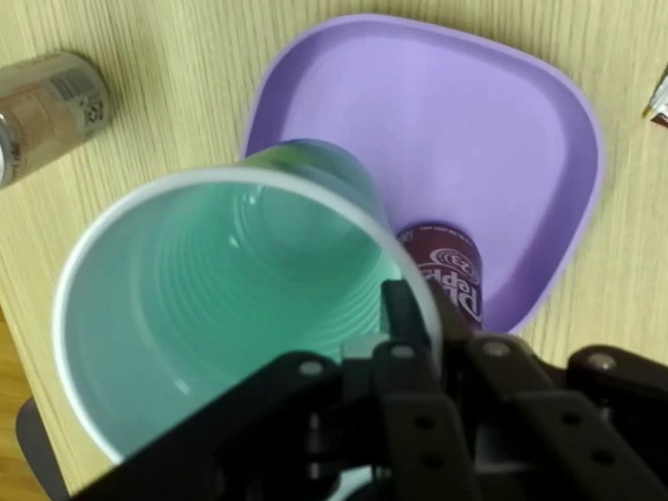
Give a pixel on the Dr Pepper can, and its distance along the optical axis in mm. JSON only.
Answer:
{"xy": [445, 260], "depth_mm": 341}

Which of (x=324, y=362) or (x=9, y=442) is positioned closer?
(x=324, y=362)

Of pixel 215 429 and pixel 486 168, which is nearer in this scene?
pixel 215 429

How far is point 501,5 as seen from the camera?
327mm

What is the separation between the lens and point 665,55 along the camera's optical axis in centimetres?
32.2

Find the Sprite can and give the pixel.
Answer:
(331, 164)

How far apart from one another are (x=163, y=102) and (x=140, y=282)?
0.23 meters

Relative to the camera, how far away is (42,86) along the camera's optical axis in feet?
1.08

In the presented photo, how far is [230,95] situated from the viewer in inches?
14.77

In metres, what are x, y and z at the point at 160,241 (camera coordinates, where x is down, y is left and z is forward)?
(-0.003, 0.052, 0.190)

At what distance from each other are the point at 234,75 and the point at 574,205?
0.20m

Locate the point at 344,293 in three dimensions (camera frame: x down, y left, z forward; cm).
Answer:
(1.6, -0.4, 24.6)

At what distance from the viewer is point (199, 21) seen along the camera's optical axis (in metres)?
0.36

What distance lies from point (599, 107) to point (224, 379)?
0.809 ft

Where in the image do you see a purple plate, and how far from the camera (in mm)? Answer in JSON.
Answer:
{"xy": [475, 112], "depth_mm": 350}

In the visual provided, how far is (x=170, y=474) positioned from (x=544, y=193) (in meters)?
0.31

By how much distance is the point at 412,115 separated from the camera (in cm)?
35.7

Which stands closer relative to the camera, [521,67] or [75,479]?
[521,67]

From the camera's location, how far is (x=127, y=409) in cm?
16.8

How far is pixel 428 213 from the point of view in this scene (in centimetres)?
37.9
